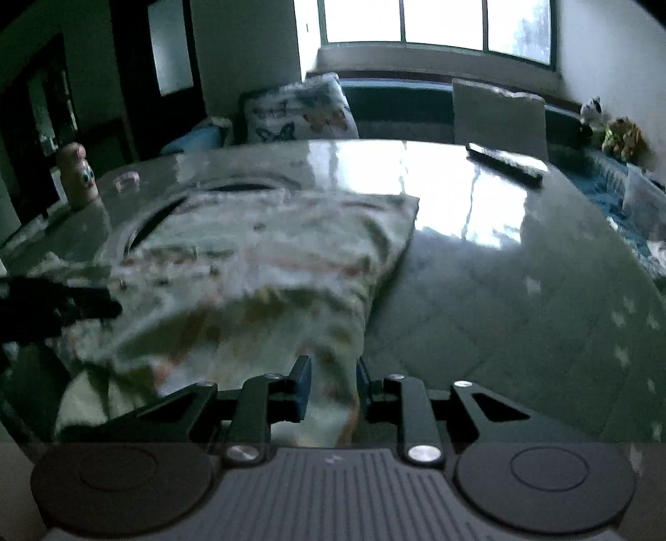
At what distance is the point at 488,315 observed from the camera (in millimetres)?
225

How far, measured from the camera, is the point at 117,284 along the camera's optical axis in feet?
0.923

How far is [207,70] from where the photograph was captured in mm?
1724

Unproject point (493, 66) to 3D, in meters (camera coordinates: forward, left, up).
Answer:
(1.797, -1.311, 1.811)

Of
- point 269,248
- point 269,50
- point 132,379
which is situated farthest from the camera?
point 269,50

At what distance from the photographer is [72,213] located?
512 millimetres

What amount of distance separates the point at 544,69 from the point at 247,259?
2.984 metres

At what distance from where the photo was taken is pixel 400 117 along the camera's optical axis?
1652 mm

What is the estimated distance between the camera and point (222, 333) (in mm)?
214

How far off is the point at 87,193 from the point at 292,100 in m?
1.381

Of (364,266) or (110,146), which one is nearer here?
(364,266)

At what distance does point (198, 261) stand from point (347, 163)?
31.5 cm

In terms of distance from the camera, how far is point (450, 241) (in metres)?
0.304

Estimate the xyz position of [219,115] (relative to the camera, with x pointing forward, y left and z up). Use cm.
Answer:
(195.1, 85.1, 128.8)

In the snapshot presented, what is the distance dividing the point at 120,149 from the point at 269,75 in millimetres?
1653

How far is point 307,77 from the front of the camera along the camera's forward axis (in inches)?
73.58

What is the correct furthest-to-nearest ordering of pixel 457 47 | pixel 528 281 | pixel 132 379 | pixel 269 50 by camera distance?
pixel 457 47, pixel 269 50, pixel 528 281, pixel 132 379

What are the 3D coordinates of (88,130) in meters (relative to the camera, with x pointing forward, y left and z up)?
(2.063, 2.449, 1.583)

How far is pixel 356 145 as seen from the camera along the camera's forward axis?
58.7cm

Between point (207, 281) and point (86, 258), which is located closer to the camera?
point (207, 281)

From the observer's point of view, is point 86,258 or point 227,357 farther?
point 86,258

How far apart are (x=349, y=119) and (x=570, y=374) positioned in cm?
174.7

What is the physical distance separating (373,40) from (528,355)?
281.9 centimetres
